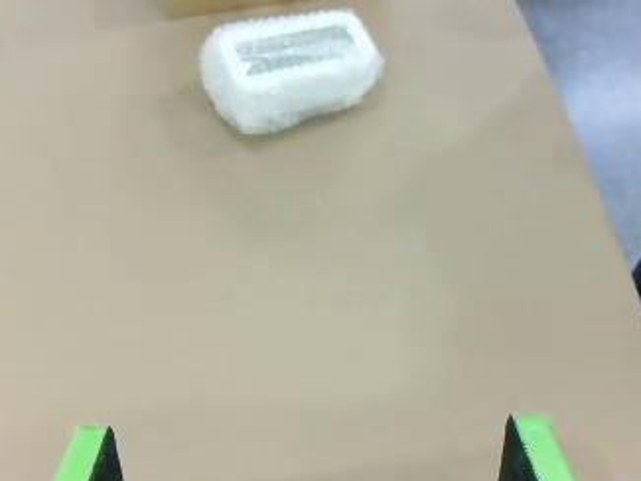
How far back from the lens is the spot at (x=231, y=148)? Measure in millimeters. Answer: 641 mm
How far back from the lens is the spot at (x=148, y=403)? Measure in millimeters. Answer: 523 mm
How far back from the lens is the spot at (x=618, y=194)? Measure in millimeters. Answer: 1710 mm
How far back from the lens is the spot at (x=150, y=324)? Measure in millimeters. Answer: 556 mm
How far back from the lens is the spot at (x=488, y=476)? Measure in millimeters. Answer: 488 mm
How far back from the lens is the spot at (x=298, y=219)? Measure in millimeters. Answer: 602 mm
